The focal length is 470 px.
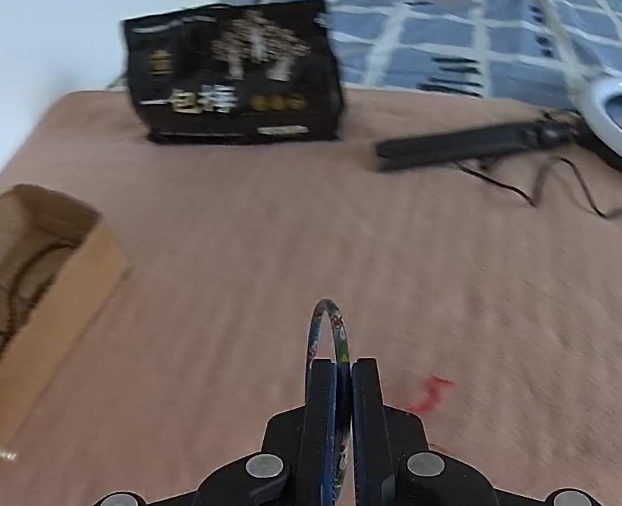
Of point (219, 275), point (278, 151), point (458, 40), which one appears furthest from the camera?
point (458, 40)

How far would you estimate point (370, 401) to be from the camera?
0.327ft

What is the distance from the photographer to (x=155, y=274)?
1.292 feet

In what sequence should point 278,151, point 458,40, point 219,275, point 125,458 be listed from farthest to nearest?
point 458,40 > point 278,151 > point 219,275 > point 125,458

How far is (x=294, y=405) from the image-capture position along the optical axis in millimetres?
298

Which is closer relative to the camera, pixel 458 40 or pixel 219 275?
pixel 219 275

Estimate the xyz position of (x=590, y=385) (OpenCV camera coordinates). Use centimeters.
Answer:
(18.6, 9.0, 26.8)

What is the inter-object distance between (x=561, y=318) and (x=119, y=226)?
0.405 m

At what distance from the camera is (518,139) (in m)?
0.424

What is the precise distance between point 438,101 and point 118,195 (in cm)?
37.2

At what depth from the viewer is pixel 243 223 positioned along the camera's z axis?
420 millimetres

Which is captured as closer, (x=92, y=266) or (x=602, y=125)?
(x=92, y=266)

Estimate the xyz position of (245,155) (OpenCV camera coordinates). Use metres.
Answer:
(-0.070, -0.103, 0.490)

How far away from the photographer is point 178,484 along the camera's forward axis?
0.269 metres

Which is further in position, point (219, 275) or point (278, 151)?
point (278, 151)

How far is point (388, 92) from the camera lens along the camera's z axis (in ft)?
1.745

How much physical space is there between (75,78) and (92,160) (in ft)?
0.819

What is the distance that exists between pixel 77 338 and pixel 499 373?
0.327 meters

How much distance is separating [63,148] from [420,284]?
501 mm

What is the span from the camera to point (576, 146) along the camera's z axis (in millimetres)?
434

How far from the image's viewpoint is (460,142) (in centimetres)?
43.0

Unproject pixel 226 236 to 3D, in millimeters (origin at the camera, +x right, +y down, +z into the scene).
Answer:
(-75, -15, 413)

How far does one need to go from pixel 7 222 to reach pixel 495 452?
19.24 inches
